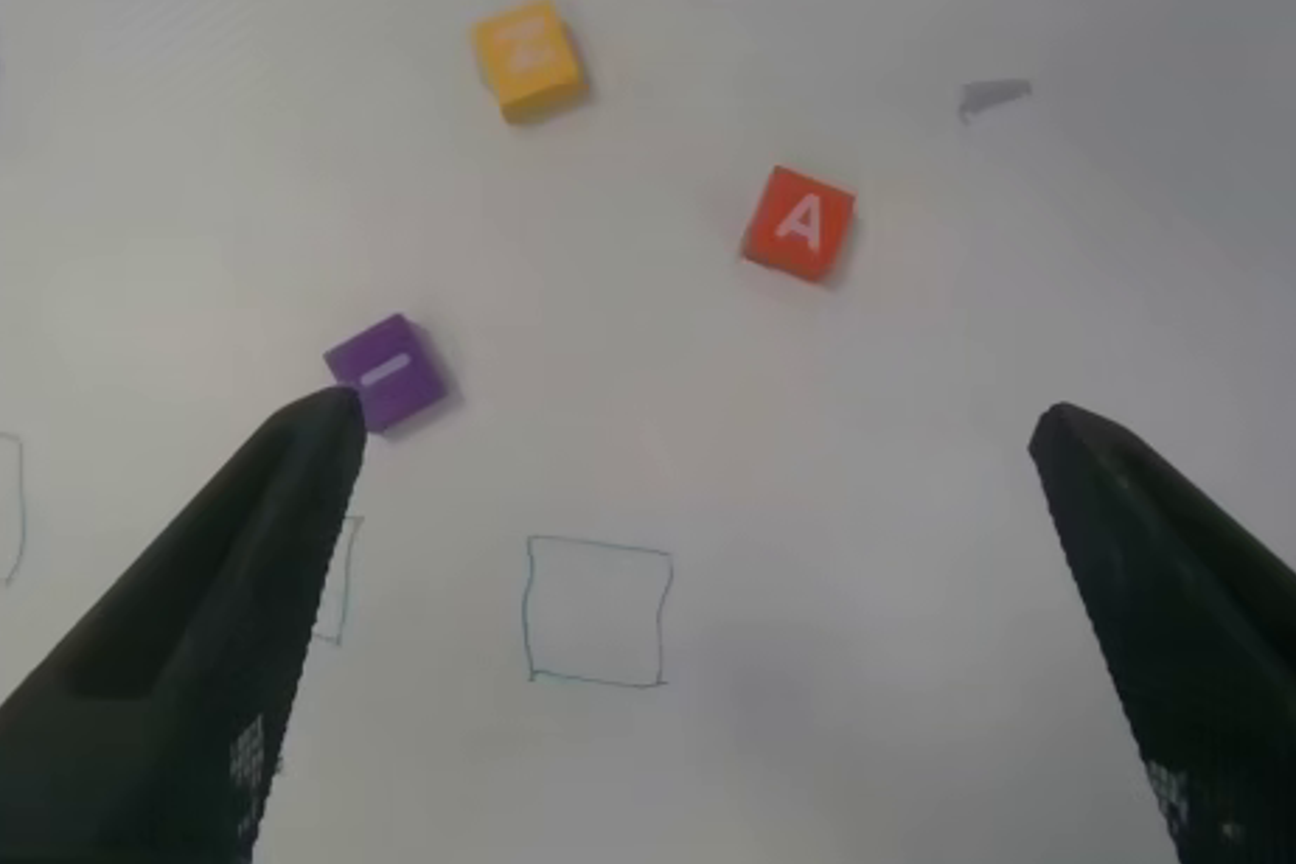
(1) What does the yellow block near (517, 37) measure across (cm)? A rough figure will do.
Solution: 3 cm
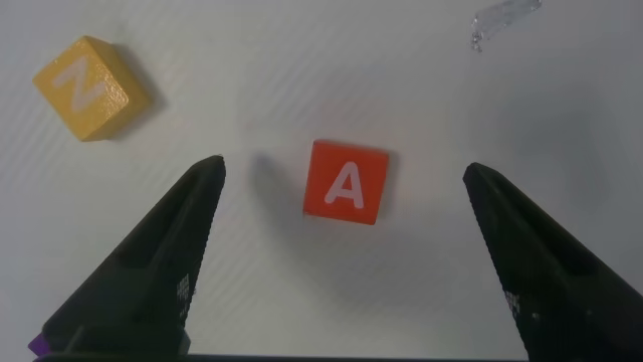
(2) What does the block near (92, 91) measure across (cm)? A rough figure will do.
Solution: 3 cm
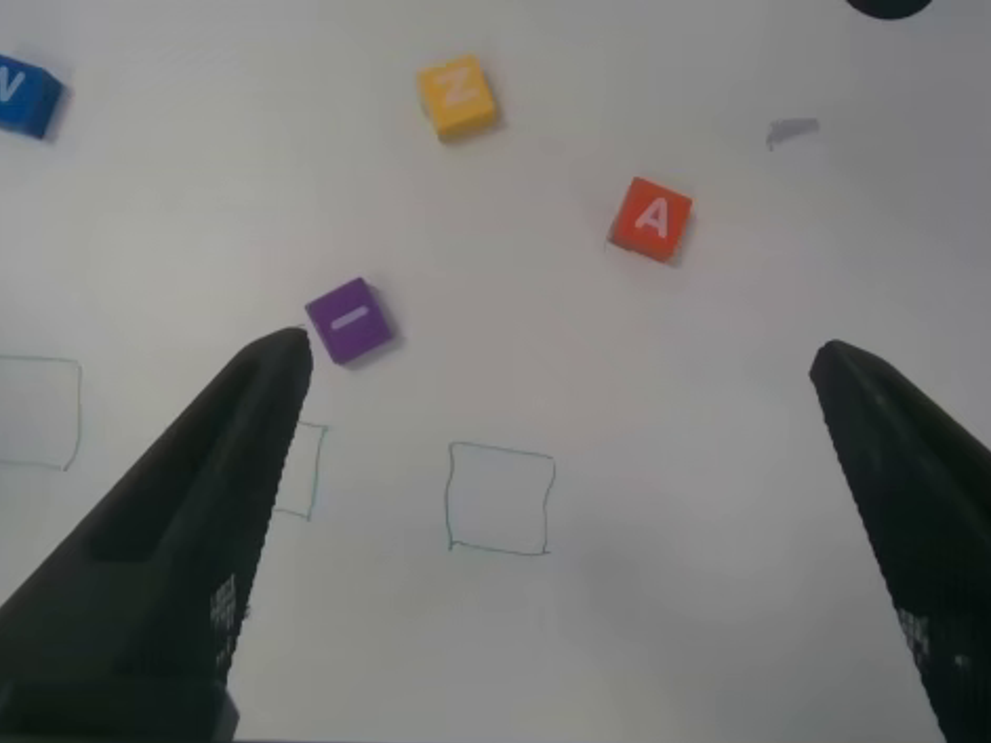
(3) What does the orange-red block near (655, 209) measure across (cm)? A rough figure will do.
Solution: 3 cm
